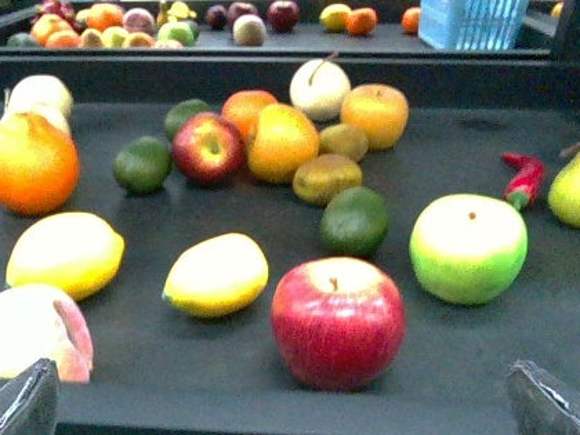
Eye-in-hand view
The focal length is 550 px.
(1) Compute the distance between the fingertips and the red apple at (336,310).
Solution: Around 0.225 metres
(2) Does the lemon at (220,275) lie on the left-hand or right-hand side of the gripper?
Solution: Left
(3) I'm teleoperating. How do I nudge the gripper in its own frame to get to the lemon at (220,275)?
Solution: 0.019 metres to the left; 0.142 metres down; 0.265 metres forward
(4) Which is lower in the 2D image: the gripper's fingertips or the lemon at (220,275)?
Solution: The gripper's fingertips
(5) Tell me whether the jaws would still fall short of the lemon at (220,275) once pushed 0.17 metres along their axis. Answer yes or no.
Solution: Yes
